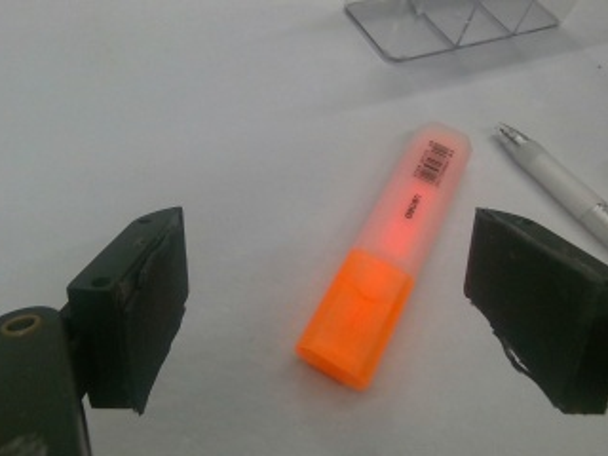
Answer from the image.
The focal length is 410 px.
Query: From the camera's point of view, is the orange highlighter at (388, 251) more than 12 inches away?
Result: no
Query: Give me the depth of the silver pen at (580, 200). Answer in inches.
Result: about 7.0 inches
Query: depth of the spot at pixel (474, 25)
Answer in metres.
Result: about 0.226 metres
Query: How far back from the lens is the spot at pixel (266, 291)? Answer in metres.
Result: about 0.146 metres
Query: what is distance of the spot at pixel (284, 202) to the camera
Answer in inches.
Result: about 6.6 inches
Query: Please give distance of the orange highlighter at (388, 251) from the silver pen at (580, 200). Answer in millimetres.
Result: about 97 millimetres
